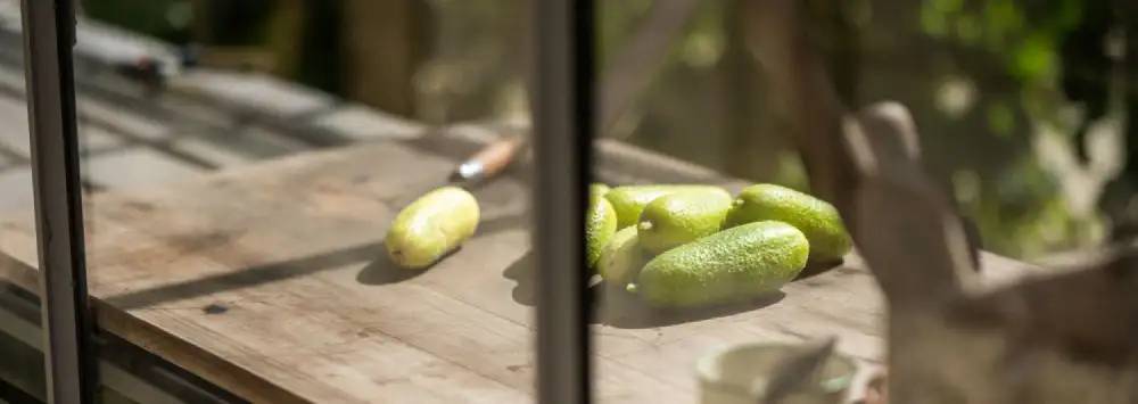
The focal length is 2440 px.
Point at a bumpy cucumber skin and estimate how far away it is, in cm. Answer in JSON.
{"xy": [725, 266], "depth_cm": 160.9}
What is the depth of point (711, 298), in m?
1.563
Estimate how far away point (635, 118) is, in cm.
138.8
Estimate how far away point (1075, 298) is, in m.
1.256
